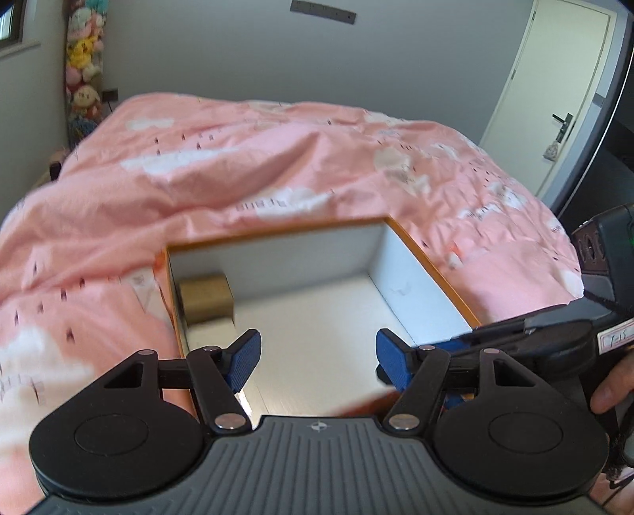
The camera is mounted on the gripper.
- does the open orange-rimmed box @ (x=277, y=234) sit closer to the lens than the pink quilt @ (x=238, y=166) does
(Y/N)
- Y
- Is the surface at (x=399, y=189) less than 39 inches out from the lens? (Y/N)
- Y
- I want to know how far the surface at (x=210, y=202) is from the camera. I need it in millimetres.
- 463 millimetres
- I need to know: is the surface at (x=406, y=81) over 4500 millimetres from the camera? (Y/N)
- N
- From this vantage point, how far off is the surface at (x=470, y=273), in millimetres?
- 437 millimetres
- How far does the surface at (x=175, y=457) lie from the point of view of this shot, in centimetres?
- 4.3 centimetres
